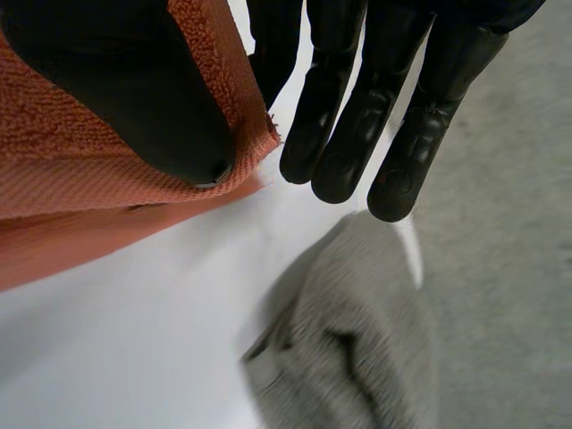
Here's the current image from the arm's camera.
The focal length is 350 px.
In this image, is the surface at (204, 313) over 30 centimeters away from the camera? no
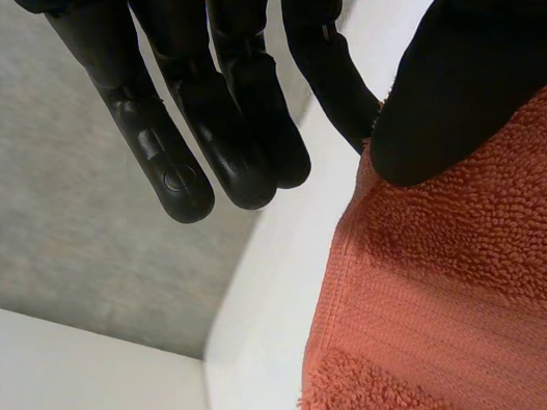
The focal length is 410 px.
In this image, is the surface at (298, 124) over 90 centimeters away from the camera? no
